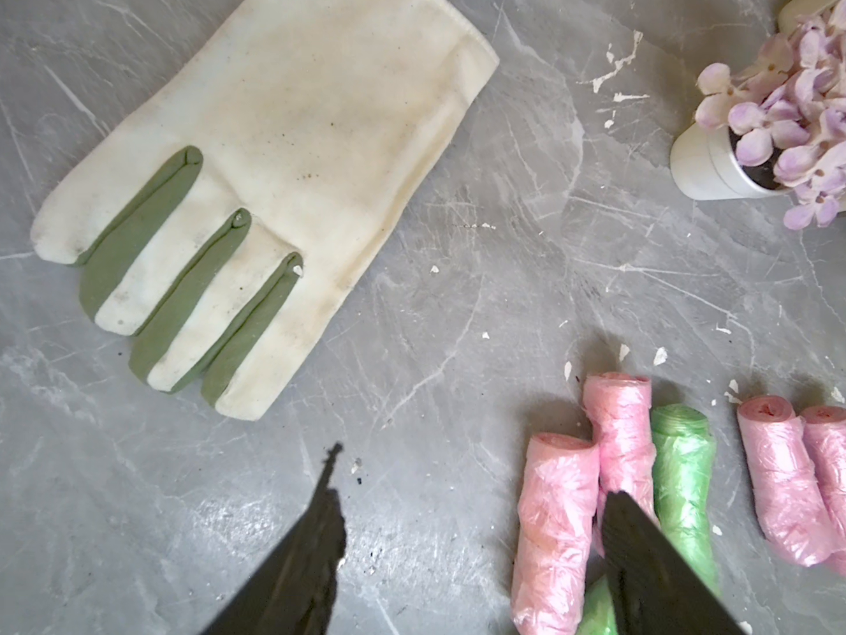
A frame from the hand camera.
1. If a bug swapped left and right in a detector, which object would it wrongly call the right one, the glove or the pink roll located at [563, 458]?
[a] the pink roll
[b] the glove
b
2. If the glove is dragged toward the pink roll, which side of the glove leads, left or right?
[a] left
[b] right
b
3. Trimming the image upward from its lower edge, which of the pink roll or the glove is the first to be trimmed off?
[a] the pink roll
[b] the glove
a
